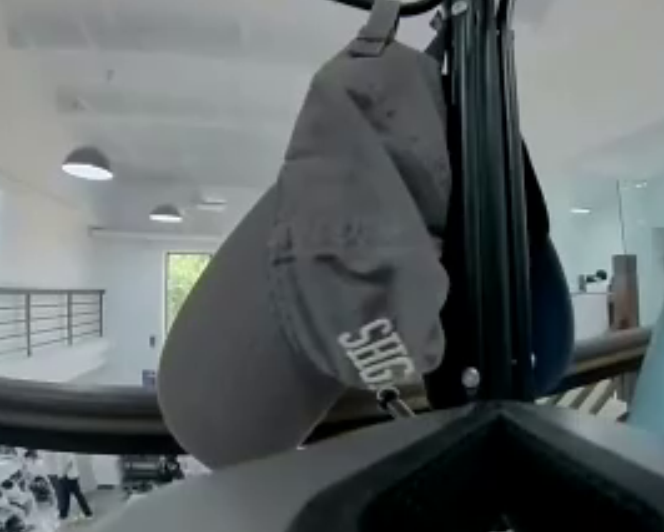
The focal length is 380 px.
- Euclidean distance the stand at (478, 96) to point (238, 103): 5035 mm
- the stand at (478, 96) range from camera: 208 mm
- distance camera to the grey cap at (315, 283): 173 mm
